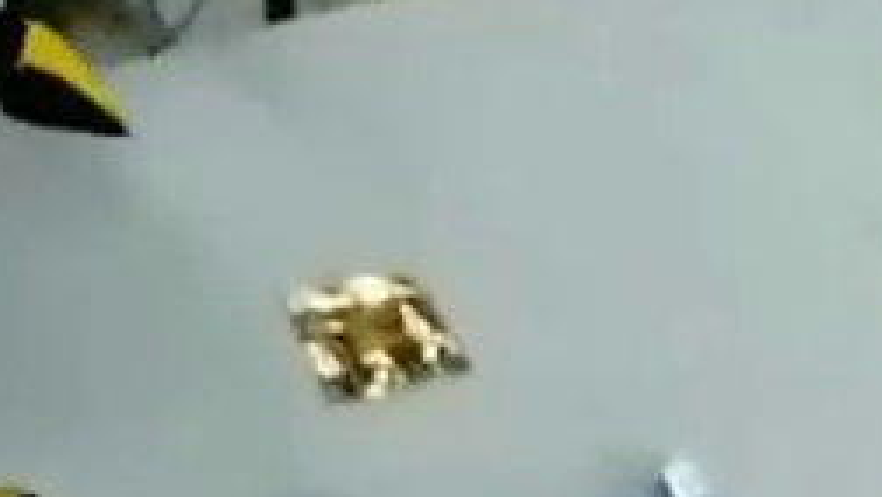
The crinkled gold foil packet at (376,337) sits 30.9 cm from the camera.
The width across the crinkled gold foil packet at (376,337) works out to 6.2 cm.
